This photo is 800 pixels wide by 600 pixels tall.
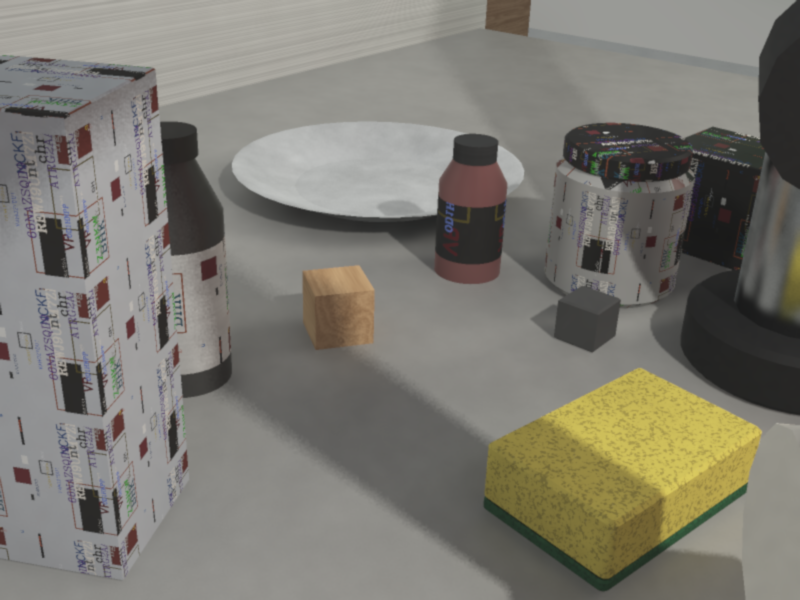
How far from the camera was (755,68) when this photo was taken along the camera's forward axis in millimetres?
4818

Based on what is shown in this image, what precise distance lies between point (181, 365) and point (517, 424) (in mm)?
183

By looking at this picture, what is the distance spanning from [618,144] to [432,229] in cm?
18.2

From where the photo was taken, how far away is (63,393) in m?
0.36

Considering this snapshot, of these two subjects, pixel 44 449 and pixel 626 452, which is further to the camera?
pixel 626 452

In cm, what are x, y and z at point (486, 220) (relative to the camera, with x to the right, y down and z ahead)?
(5.8, -5.3, 64.6)

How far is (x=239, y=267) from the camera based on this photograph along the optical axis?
2.223 feet

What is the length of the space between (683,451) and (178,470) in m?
0.23

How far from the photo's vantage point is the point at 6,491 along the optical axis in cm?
39.1

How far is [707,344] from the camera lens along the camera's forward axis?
550mm

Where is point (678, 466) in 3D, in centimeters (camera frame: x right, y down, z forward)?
(12.2, 7.3, 42.2)

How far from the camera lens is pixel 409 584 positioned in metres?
0.40

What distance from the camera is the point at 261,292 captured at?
0.64 meters

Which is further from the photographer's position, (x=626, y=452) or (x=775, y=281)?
(x=775, y=281)

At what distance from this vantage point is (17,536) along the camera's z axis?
401mm

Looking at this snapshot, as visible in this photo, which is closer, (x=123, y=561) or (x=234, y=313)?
(x=123, y=561)

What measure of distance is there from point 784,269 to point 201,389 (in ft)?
1.07
